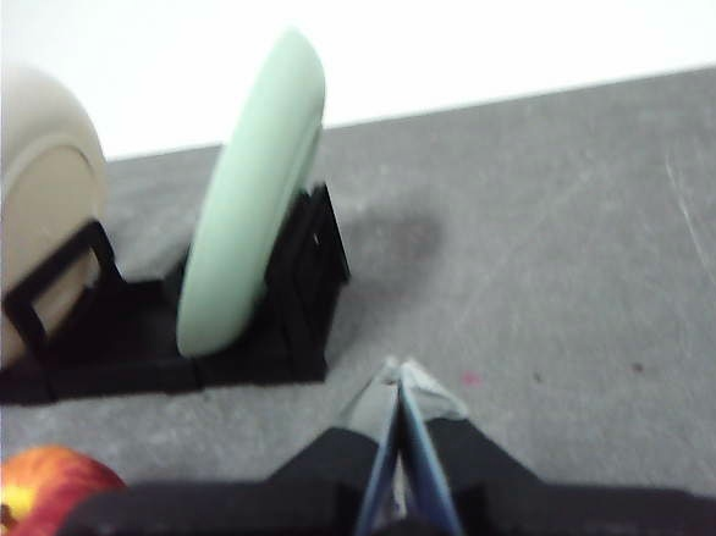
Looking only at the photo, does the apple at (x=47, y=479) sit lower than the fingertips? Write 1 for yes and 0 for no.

1.

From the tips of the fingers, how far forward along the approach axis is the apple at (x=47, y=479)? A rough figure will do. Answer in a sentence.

Projected onto the approach axis, the distance from the fingertips to the apple at (x=47, y=479) comes to 5 cm.

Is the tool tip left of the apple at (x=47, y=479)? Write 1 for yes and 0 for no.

0

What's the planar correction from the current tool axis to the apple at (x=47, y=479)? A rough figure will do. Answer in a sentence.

The in-plane displacement from the gripper axis to the apple at (x=47, y=479) amounts to 14 cm left and 8 cm down.

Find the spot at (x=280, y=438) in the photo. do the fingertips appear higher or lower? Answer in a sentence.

In the photo, the fingertips appear higher than the spot at (x=280, y=438).

